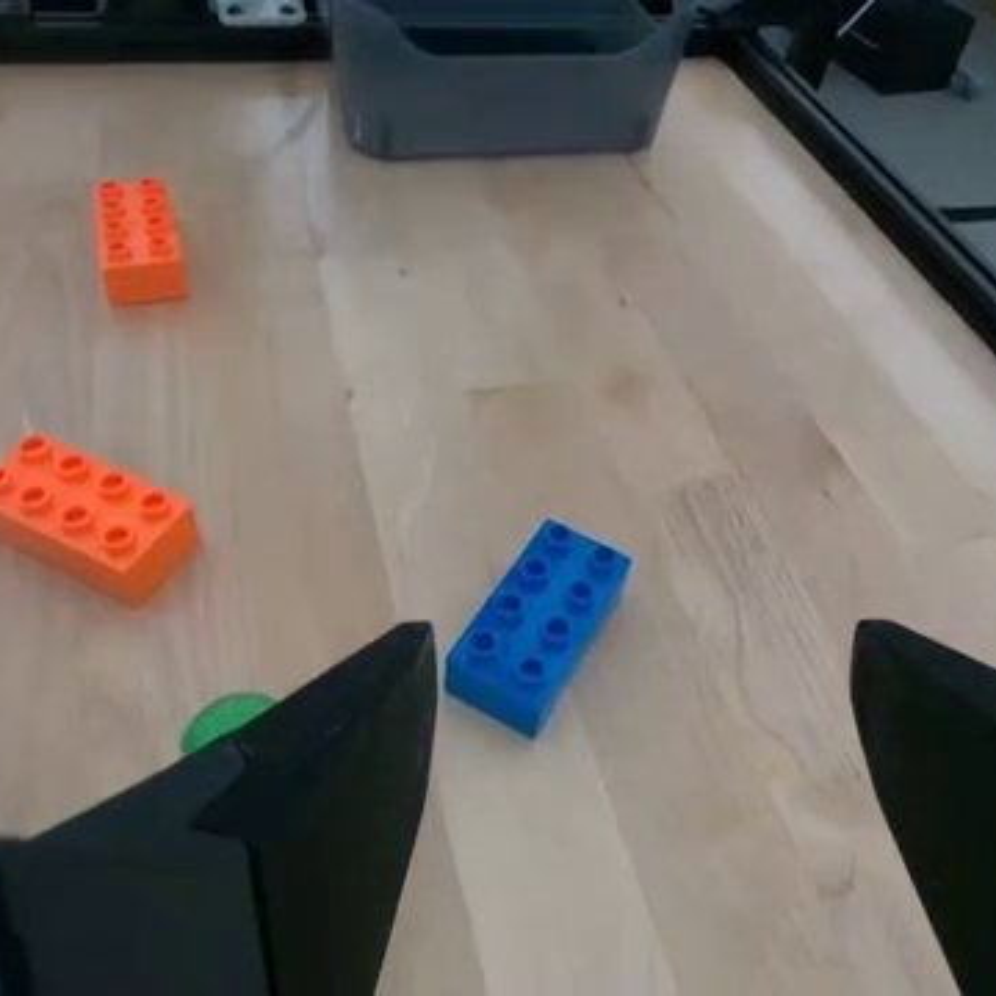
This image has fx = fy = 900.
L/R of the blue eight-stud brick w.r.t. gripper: left
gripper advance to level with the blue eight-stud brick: 137 millimeters
